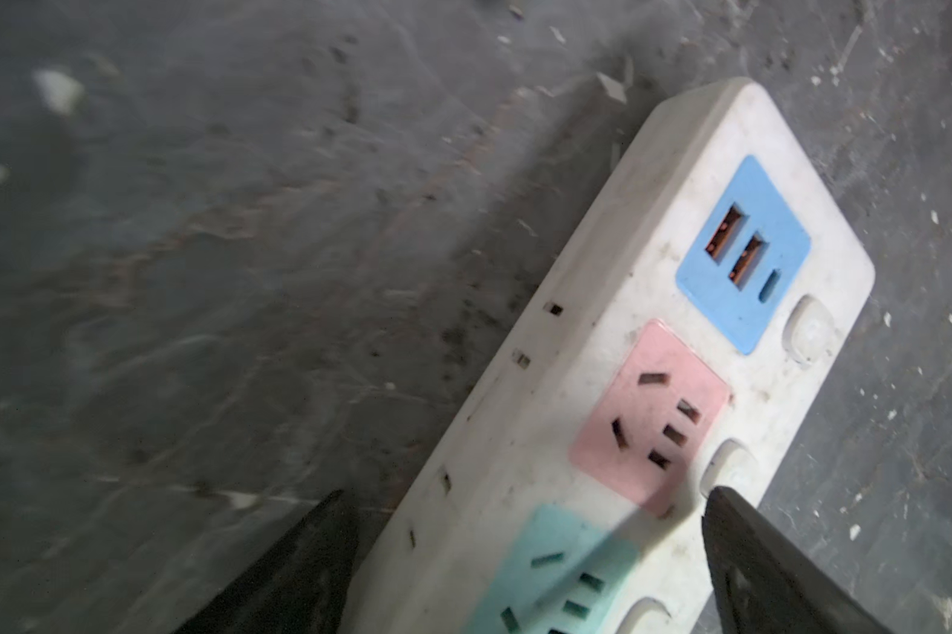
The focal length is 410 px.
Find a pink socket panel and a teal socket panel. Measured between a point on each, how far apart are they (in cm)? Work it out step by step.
Pink socket panel: at (650, 418), depth ~ 9.1 cm
Teal socket panel: at (543, 587), depth ~ 8.6 cm
Gap in the image plane ~ 4.0 cm
Depth gap = 9.1 - 8.6 = 0.5 cm
Straight-line distance = sqrt(gap in the image plane**2 + depth gap**2) = sqrt(4.0**2 + 0.5**2) = 4.0 cm
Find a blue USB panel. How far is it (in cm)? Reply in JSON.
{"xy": [744, 255], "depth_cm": 9.9}
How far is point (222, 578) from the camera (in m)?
0.09
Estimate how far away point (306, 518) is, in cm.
8.1
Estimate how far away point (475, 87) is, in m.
0.10
